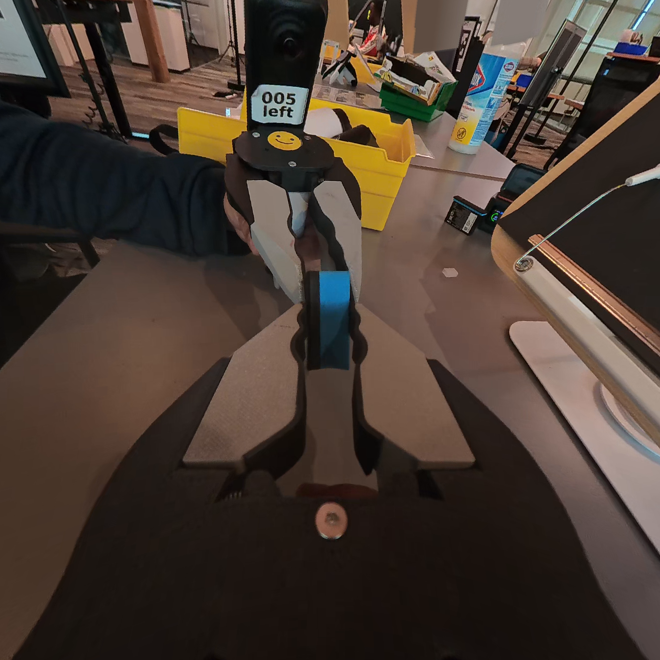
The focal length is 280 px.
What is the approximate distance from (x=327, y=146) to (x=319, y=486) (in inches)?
9.73

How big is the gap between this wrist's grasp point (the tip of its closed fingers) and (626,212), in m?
0.21

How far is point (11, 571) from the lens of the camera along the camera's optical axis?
0.13 m

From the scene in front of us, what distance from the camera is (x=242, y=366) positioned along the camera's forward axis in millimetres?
90

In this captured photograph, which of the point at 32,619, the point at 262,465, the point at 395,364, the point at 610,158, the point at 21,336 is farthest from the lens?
the point at 21,336

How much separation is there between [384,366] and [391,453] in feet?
0.10

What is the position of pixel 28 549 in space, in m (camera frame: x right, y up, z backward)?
(-0.149, -0.108, -0.136)

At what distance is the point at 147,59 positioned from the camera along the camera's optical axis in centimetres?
375.1

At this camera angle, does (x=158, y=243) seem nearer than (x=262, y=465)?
No

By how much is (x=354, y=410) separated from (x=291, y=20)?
21.1cm

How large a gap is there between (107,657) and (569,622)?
6.3 cm

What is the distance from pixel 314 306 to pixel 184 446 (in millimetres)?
81

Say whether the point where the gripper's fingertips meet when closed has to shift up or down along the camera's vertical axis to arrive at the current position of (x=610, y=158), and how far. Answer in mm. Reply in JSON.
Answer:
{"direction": "up", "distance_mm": 110}

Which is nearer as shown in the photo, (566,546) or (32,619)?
(566,546)

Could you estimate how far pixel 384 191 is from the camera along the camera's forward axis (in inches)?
13.86

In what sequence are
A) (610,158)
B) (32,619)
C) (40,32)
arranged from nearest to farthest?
(32,619) < (610,158) < (40,32)

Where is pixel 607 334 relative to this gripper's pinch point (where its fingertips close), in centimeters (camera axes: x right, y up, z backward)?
(16.9, -1.7, -1.5)

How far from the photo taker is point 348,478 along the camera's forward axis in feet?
0.58

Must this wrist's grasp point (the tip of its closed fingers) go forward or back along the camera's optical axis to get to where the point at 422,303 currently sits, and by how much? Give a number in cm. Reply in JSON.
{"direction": "forward", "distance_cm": 15.4}

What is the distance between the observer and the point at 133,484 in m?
0.06

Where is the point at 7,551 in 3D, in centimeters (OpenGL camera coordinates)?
(-15.7, -10.8, -13.5)

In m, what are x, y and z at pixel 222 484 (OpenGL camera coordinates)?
(-0.023, -0.033, -0.058)

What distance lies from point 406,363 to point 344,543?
5.7 centimetres

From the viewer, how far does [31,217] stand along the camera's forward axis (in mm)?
301

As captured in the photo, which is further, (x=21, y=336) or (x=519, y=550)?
(x=21, y=336)

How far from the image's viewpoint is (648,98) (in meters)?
0.20

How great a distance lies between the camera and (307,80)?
0.616 feet
